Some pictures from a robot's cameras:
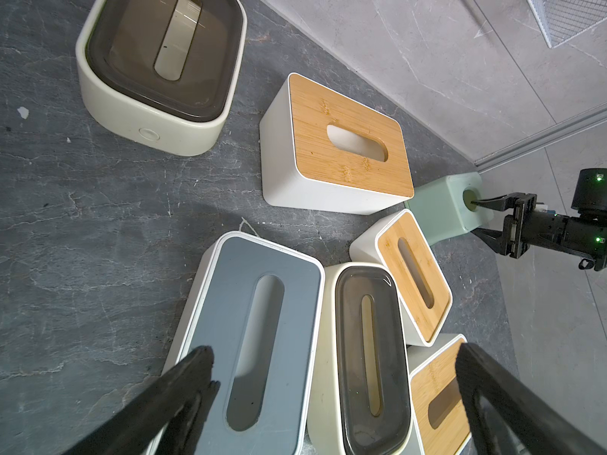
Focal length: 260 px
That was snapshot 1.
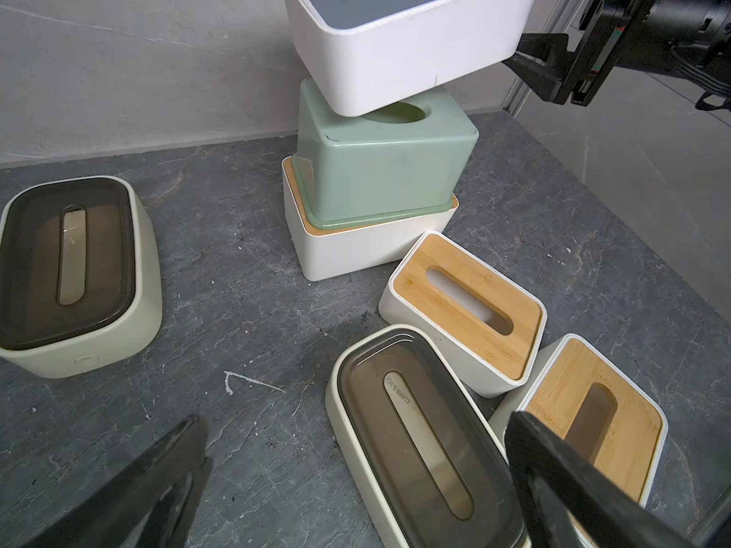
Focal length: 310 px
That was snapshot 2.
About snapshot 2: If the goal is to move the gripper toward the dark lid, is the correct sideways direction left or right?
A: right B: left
B
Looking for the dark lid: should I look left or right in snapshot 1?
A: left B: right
A
